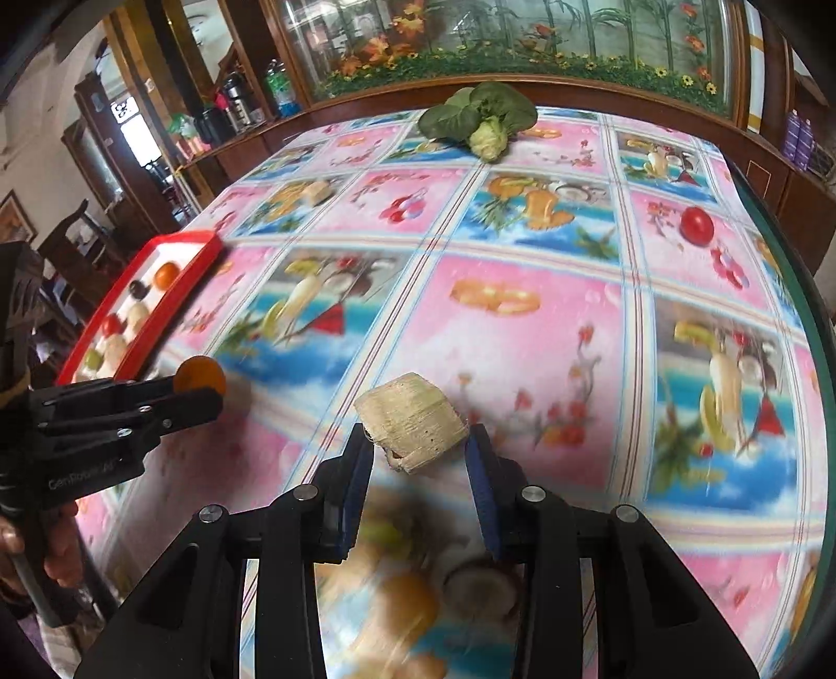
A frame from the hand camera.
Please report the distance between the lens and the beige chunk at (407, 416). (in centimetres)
10.8 centimetres
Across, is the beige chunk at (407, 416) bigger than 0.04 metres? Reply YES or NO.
NO
